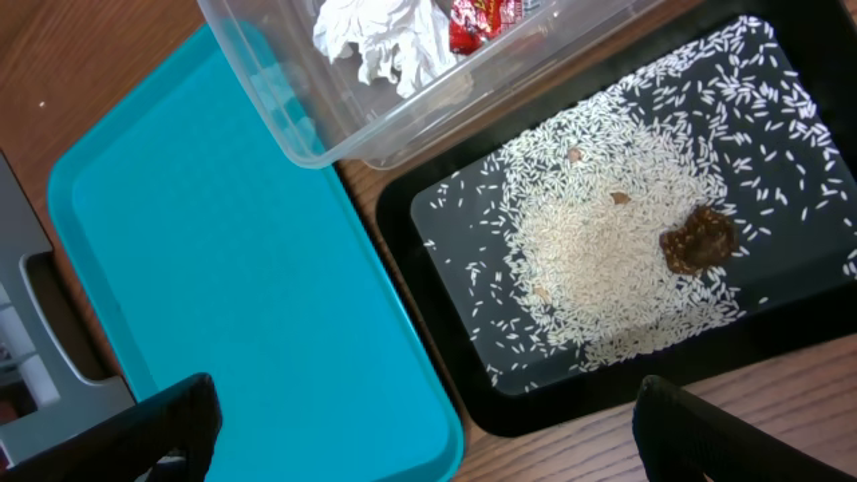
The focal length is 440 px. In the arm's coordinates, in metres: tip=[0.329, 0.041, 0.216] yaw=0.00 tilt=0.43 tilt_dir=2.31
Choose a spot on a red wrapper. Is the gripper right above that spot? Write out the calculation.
Red wrapper: at (484, 19)
Where the gripper would land: (517, 255)
Error right in the picture ≈ -0.023 m
Error up in the picture ≈ 0.151 m
Picture right, in the arm's axes = (cos(yaw), sin(yaw)) = (cos(0.00), sin(0.00)) = (1.000, 0.000)
Picture up, in the arm's axes = (-sin(yaw), cos(yaw)) = (0.000, 1.000)
Move = error right × picture right + error up × picture up = -0.023 × (1.000, 0.000) + 0.151 × (0.000, 1.000) = (-0.023, 0.151) m
Goal = tip + move = (0.329, 0.041) + (-0.023, 0.151) = (0.306, 0.192) m
Distance to move = √((-0.023)² + 0.151²) = 0.153 m
Lined up (within 0.02 m)? 0.153 ≥ 0.02, so no
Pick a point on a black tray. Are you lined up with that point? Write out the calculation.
Black tray: at (784, 328)
Where the gripper would land: (517, 255)
Error right in the picture ≈ 0.159 m
Error up in the picture ≈ -0.035 m
Picture right, in the arm's axes = (cos(yaw), sin(yaw)) = (cos(0.00), sin(0.00)) = (1.000, 0.000)
Picture up, in the arm's axes = (-sin(yaw), cos(yaw)) = (0.000, 1.000)
Move = error right × picture right + error up × picture up = 0.159 × (1.000, 0.000) + (-0.035) × (0.000, 1.000) = (0.159, -0.035) m
Goal = tip + move = (0.329, 0.041) + (0.159, -0.035) = (0.488, 0.006) m
Distance to move = √(0.159² + (-0.035)²) = 0.163 m
Lined up (within 0.02 m)? 0.163 ≥ 0.02, so no
